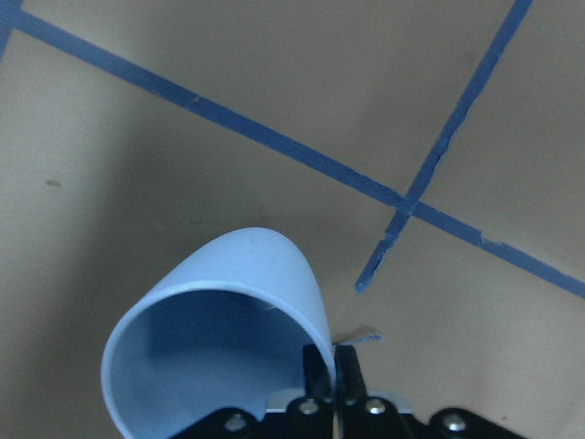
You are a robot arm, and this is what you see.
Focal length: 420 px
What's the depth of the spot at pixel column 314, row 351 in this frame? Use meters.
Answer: 0.152
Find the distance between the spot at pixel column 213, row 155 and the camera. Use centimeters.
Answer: 22.7
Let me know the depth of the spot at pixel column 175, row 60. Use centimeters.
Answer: 21.3
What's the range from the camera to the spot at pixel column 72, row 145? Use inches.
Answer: 8.6
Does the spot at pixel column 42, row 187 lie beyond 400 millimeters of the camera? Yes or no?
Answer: No.
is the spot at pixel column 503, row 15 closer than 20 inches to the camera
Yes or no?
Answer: Yes.
